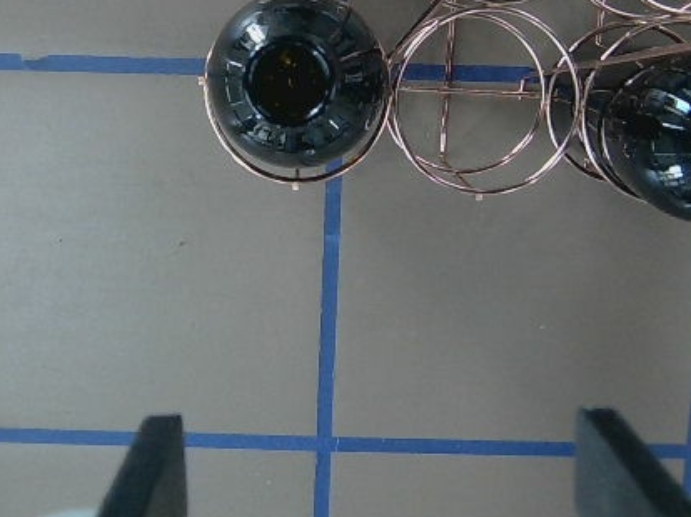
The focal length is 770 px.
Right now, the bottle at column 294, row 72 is 9.7 centimeters from the gripper tips.
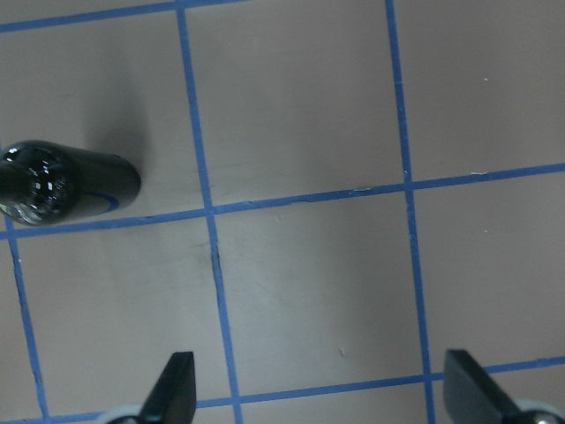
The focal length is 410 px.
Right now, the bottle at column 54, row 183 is 26.9 centimeters from the gripper tips.
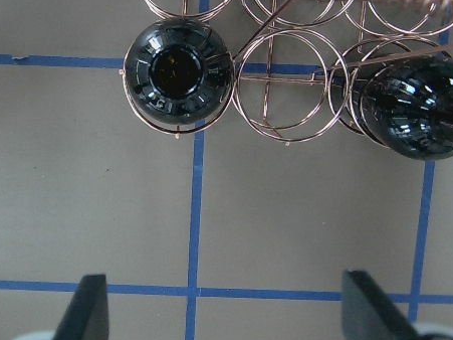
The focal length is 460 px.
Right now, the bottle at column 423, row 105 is 19.8 centimeters from the gripper tips.
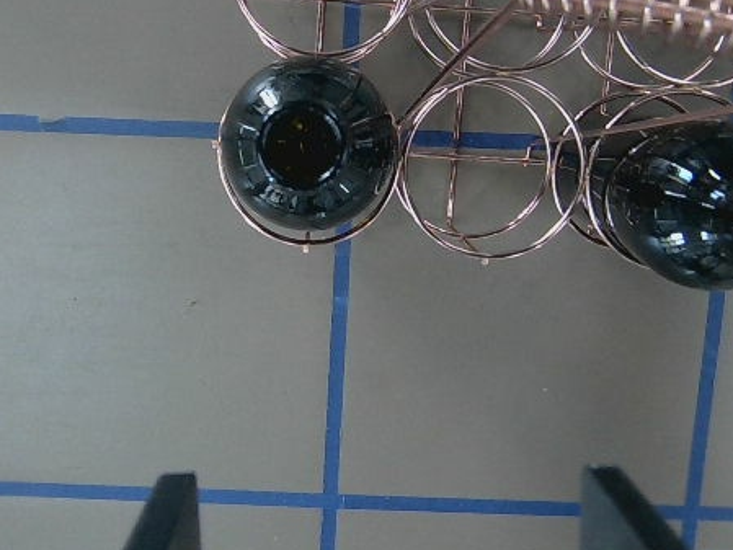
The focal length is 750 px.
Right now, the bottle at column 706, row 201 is 19.5 centimeters from the gripper tips.
